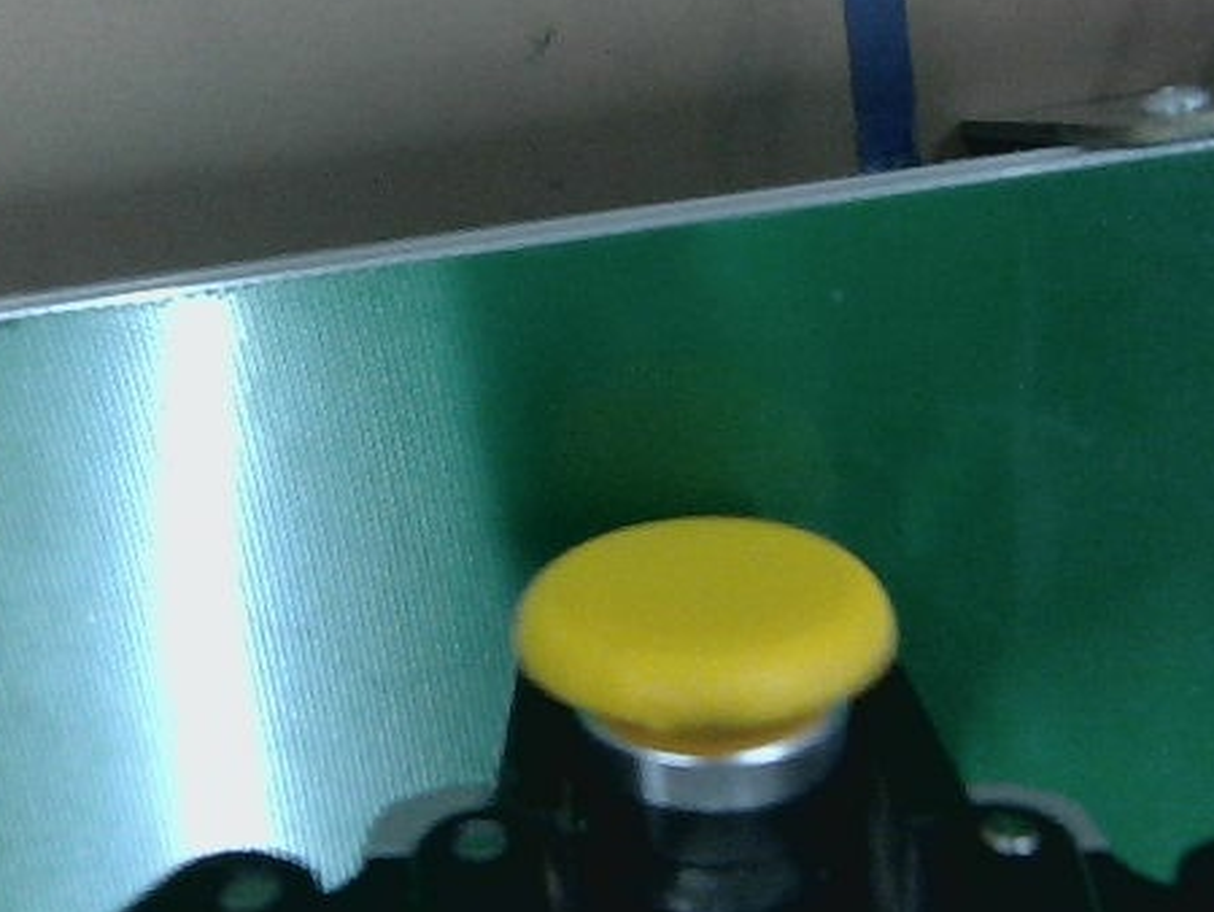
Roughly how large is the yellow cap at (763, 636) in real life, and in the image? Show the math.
Actual span ≈ 4.3 cm
Edge pixels: (516, 636), (897, 636)
Span in the image = 897 − 516 = 381 px
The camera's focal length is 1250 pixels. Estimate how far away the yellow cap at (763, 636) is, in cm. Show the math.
Distance = focal length × actual span ÷ span in the image = 1250 × 4.3 ÷ 381 = 14.1 cm
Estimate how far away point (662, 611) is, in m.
0.14
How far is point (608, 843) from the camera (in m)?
0.14
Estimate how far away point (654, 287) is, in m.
0.15
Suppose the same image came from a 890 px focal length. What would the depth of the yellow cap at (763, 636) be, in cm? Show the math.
Distance = focal length × actual span ÷ span in the image = 890 × 4.3 ÷ 381 = 10.0 cm
